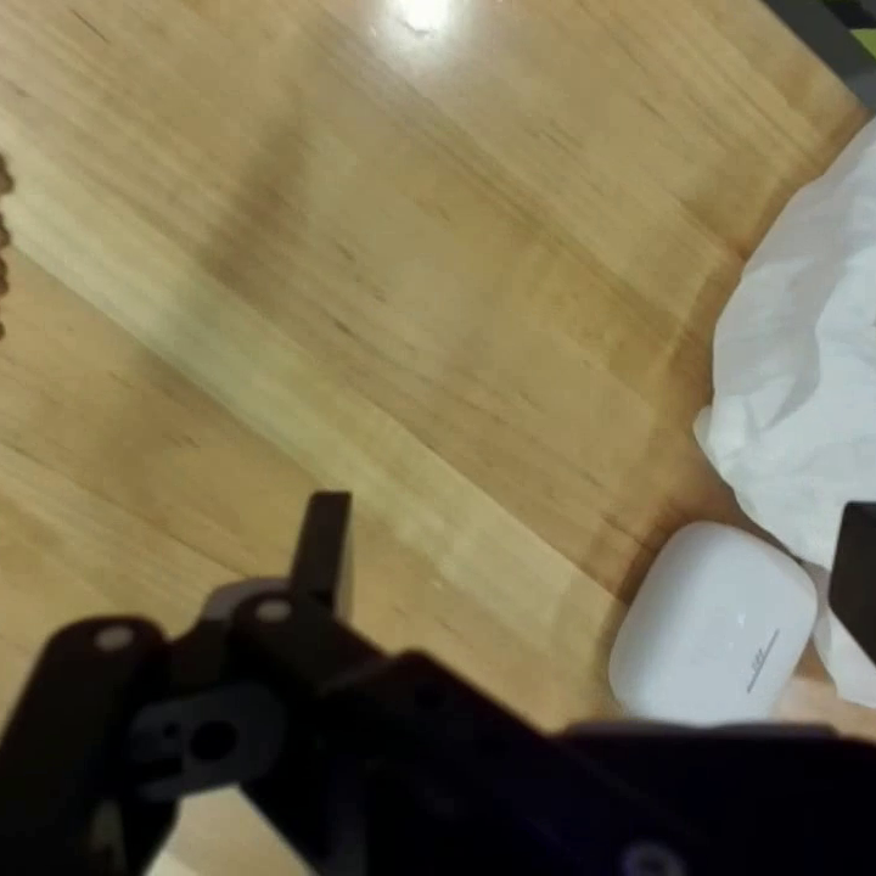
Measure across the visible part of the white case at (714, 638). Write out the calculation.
Actual size ≈ 4.8 cm
Edges: (635, 597), (790, 677)
Apparent size = √((790 - 635)² + (677 - 597)²) = 174 px
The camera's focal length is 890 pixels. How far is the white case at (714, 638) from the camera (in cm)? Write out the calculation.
Distance from the camera = focal length · actual size / apparent size = 890 · 4.8 / 174 = 24.6 cm
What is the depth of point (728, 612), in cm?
24.9
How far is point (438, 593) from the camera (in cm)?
26.1
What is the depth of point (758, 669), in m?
0.249
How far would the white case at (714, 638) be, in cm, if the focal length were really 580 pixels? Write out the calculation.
Distance from the camera = focal length · actual size / apparent size = 580 · 4.8 / 174 = 16.0 cm
